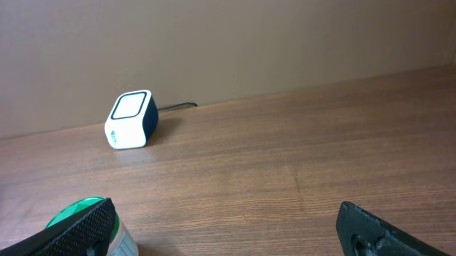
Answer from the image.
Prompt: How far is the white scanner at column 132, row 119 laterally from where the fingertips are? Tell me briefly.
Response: Should be 19.9 centimeters left.

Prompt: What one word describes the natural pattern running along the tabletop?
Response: Grain

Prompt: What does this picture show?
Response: A small white boxy device with a dark side and a cable sits near the back of a brown table against a plain wall, with a green-rimmed round object in the near left and dark gripper tips at the bottom edge.

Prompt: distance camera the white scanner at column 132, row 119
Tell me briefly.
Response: It's about 48.3 centimeters away.

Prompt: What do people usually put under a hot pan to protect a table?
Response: A trivet

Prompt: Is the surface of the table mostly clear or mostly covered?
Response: The table is mostly clear.

